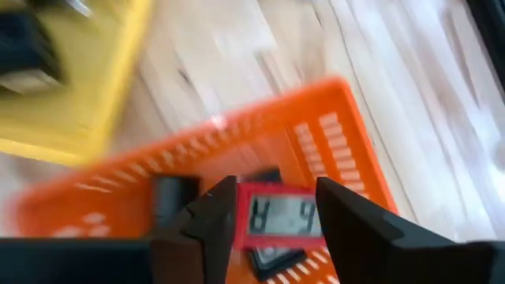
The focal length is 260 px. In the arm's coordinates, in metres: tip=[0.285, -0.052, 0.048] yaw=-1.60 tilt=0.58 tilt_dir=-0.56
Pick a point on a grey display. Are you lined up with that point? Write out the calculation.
Grey display: pixel (285, 214)
Going straight down, the gripper lands at: (253, 185)
Gap right in the image: about 0.019 m
Gap up in the image: about -0.016 m
Image right, in the arm's axes = (cos(yaw), sin(yaw)) = (cos(-1.60), sin(-1.60)) = (-0.029, -1.000)
Image up, in the arm's axes = (-sin(yaw), cos(yaw)) = (1.000, -0.029)
Move = gap right * image right + gap up * image up = 0.019 * (-0.029, -1.000) + (-0.016) * (1.000, -0.029) = (-0.017, -0.019) m
New position = tip + move = (0.285, -0.052) + (-0.017, -0.019) = (0.268, -0.071) m
Distance to move = sqrt((-0.017)^2 + (-0.019)^2) = 0.025 m
Lined up (within 0.02 m)? 0.025 >= 0.02, so no
